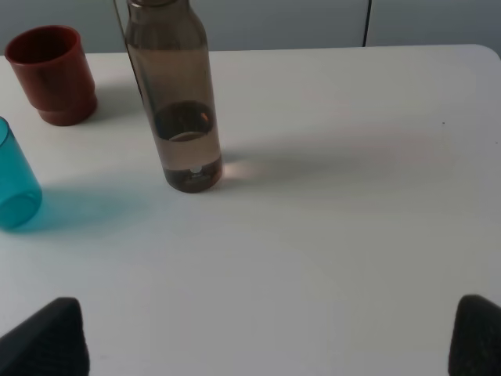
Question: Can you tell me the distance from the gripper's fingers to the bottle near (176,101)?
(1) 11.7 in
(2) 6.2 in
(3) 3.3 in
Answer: 1

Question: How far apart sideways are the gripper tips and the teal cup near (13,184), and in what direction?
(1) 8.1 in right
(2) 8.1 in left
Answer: 2

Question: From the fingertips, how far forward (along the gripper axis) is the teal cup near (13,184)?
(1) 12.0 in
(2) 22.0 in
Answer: 1

